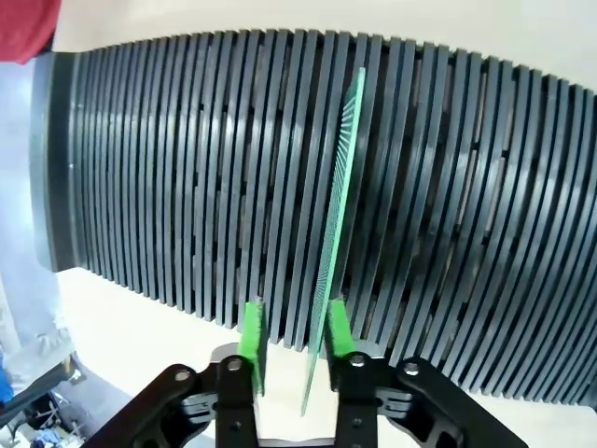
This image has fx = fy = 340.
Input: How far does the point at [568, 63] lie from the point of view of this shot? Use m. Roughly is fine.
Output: 0.12
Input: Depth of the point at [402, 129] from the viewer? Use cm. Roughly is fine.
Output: 14
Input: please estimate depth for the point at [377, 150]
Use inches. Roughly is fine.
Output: 6
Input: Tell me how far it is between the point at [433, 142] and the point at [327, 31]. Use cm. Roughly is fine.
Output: 7
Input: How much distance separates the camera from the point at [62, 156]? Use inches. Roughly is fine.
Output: 8
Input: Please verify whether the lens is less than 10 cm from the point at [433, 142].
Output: No.
